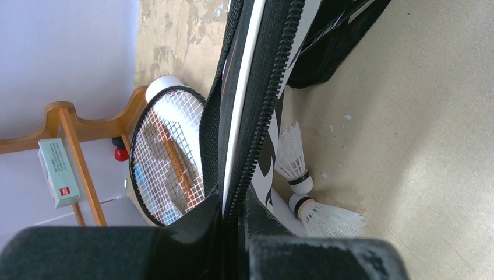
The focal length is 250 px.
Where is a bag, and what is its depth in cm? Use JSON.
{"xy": [345, 18], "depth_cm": 22.6}
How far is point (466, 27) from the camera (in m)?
0.184
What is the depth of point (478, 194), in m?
0.197
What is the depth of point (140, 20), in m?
0.497
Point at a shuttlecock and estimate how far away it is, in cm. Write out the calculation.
Pixel: (328, 221)
Endpoints: (292, 210), (360, 234)
Apparent span = √((360 − 292)² + (234 − 210)²) = 72 px
Actual span ≈ 7.6 cm
Depth = focal length × actual span / apparent span = 250 × 7.6 / 72 = 26.4 cm
